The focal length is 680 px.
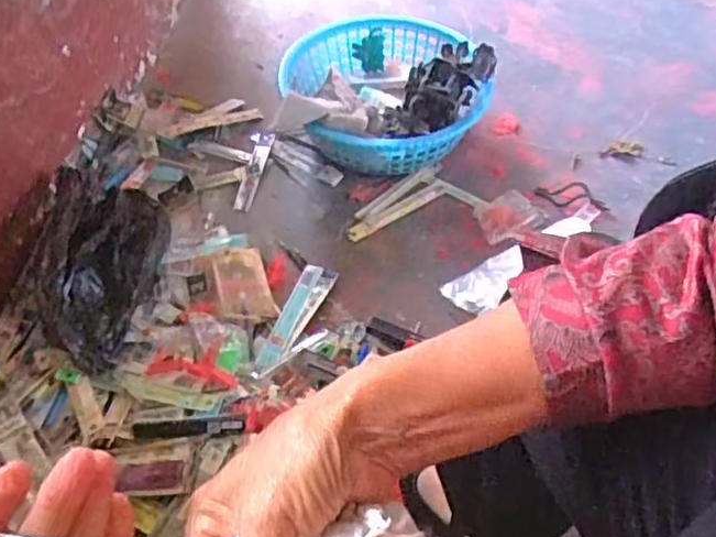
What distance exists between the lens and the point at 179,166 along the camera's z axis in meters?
1.097

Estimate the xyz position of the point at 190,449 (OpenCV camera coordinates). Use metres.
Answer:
(-0.180, 0.195, 0.734)

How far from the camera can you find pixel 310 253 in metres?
0.987

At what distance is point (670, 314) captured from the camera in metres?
0.301

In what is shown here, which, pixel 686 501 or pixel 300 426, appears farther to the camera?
pixel 686 501

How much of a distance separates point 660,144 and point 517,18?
0.422 meters

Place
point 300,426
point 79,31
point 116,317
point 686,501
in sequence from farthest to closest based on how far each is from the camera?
point 79,31, point 116,317, point 686,501, point 300,426

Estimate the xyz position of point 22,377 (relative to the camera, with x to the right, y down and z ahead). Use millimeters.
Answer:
(-405, 133, 837)

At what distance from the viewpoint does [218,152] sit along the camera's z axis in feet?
3.713

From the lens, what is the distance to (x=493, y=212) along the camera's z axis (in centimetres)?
101.6

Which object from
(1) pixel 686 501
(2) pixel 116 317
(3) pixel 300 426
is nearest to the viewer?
(3) pixel 300 426

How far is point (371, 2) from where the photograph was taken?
1.412 metres

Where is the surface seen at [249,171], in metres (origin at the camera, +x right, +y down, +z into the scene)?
(-0.173, -0.154, 1.095)

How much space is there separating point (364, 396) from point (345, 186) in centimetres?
78.9

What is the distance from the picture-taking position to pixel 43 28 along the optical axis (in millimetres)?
954

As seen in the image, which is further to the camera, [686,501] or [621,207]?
[621,207]

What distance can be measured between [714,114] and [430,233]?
0.601 meters

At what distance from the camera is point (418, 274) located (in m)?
0.966

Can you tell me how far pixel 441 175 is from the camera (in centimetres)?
106.6

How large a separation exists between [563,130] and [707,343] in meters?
0.920

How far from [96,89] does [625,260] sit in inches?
38.89

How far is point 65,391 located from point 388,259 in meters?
0.450

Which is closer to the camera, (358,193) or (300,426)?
(300,426)
